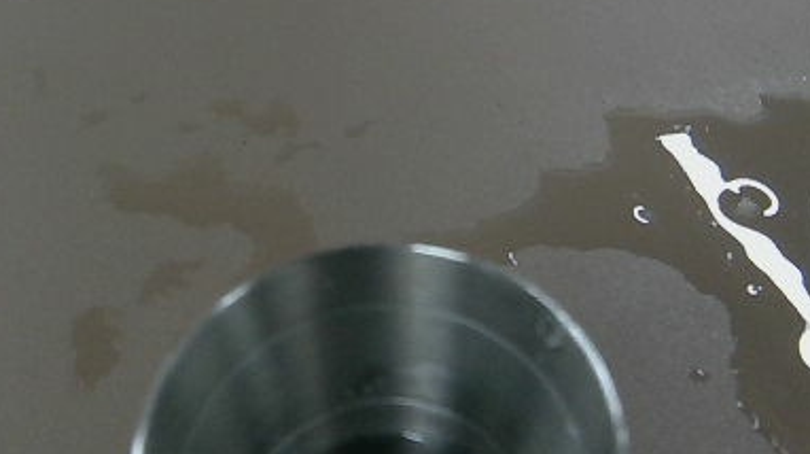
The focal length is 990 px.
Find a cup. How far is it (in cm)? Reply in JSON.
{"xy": [386, 427], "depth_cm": 13.4}
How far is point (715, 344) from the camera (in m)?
0.23
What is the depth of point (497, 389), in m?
0.12
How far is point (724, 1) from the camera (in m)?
0.34
